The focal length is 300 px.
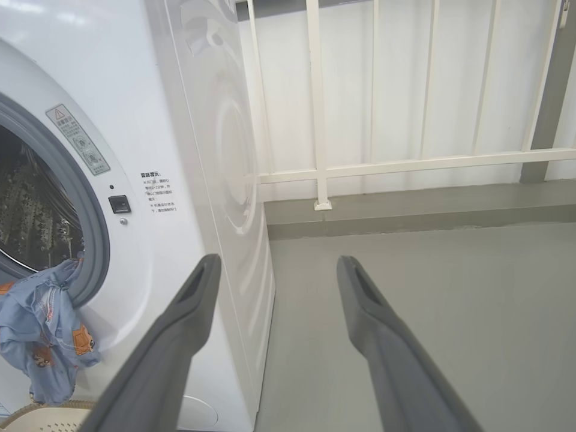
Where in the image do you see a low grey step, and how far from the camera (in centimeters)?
(456, 210), 113.9 centimeters

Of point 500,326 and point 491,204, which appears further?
point 491,204

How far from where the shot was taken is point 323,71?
116.8 cm

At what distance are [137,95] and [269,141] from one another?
39.06 inches

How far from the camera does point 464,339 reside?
674mm

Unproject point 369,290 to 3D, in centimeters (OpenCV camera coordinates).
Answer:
(2.6, 2.4, 9.3)

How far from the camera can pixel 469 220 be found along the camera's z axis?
113.4cm

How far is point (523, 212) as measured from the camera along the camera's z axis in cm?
111.0

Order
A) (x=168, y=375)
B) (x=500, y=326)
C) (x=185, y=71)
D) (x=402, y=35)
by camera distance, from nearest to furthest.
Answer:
1. (x=168, y=375)
2. (x=185, y=71)
3. (x=500, y=326)
4. (x=402, y=35)

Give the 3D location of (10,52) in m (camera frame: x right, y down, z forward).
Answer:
(-0.276, -0.164, 0.278)

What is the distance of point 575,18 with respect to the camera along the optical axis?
1073mm

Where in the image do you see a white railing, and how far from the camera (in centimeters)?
[424,163], 119.9 centimeters

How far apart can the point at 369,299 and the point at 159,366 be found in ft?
0.198

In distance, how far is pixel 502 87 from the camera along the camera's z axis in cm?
115.6

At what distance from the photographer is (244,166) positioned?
0.586m

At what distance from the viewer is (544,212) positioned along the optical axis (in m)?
1.106

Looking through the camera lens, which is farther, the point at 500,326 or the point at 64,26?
the point at 500,326

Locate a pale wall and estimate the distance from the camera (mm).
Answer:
(474,78), 1122 mm

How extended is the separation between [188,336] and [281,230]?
3.716 feet

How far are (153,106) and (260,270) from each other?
44.9 cm
